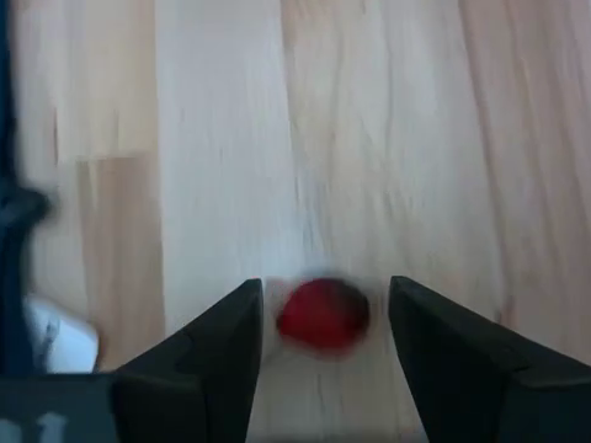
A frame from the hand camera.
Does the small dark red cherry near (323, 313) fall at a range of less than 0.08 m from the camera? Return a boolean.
false
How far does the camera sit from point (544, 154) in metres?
Looks like 0.109 m.
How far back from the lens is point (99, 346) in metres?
Looks like 0.122 m.
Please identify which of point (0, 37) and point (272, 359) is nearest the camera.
It's point (272, 359).
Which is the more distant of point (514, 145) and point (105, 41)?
Point (105, 41) is the farther one.
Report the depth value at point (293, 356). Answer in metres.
0.113 m from the camera.
